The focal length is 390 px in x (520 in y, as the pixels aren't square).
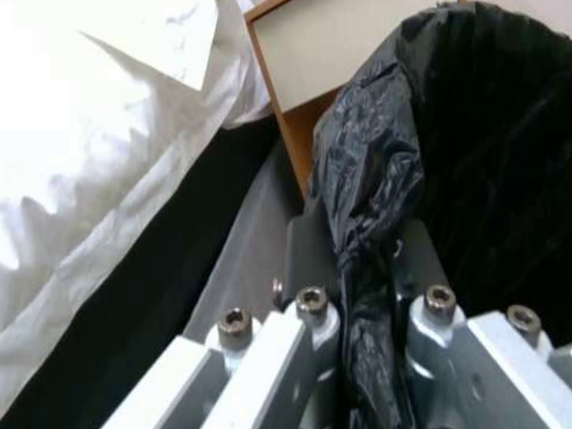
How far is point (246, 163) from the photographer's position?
2.720ft

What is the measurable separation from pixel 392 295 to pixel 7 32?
0.44 m

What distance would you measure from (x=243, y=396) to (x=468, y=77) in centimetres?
13.0

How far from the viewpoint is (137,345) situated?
47.0 centimetres

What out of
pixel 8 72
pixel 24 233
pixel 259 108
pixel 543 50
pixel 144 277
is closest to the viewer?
pixel 543 50

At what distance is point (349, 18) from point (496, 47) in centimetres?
59.1

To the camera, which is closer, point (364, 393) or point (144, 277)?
point (364, 393)

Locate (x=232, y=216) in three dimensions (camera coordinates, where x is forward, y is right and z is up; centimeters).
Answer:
(72.6, -9.8, -0.2)

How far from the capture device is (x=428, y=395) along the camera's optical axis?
92 millimetres

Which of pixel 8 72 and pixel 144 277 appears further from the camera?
pixel 144 277

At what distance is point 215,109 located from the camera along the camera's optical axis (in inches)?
24.48

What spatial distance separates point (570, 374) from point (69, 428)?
0.42m

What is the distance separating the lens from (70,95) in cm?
40.5

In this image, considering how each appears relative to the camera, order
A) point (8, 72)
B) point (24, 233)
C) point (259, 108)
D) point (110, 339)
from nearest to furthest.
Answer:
1. point (24, 233)
2. point (8, 72)
3. point (110, 339)
4. point (259, 108)

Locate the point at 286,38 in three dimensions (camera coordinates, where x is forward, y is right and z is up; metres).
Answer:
(0.738, 0.002, 0.256)

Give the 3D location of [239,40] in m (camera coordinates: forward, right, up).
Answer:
(0.636, -0.075, 0.215)

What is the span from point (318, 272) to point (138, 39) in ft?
1.46

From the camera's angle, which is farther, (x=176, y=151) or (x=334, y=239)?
(x=176, y=151)

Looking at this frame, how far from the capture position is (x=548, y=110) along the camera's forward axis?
0.563 feet

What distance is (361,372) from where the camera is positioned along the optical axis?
0.307 feet

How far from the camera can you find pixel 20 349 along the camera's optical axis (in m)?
0.32

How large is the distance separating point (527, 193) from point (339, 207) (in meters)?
0.14

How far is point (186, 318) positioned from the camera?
55.6 cm
